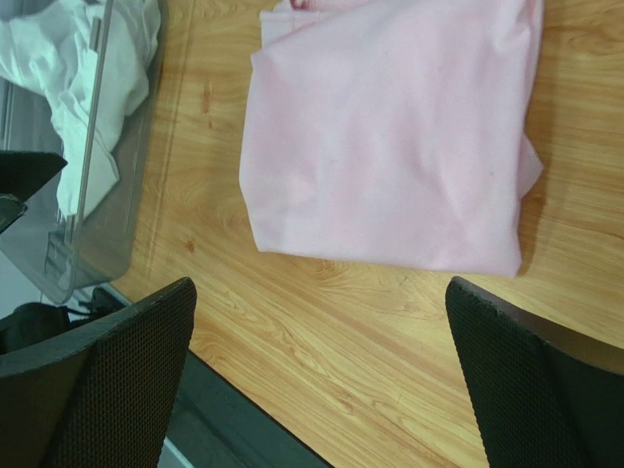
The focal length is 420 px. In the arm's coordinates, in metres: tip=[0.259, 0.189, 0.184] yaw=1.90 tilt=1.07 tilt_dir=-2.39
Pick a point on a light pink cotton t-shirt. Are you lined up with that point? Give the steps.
Light pink cotton t-shirt: at (392, 164)
Going straight down, the gripper lands at: (470, 267)
Error right in the image ≈ -0.048 m
Error up in the image ≈ 0.072 m
Image right, in the arm's axes = (cos(yaw), sin(yaw)) = (cos(1.90), sin(1.90)) = (-0.323, 0.946)
Image up, in the arm's axes = (-sin(yaw), cos(yaw)) = (-0.946, -0.323)
Move = error right · image right + error up · image up = -0.048 · (-0.323, 0.946) + 0.072 · (-0.946, -0.323) = (-0.053, -0.069) m
Goal = tip + move = (0.259, 0.189) + (-0.053, -0.069) = (0.206, 0.120) m
Distance to move = √((-0.053)² + (-0.069)²) = 0.087 m
Lined up (within 0.02 m)? 0.087 ≥ 0.02, so no
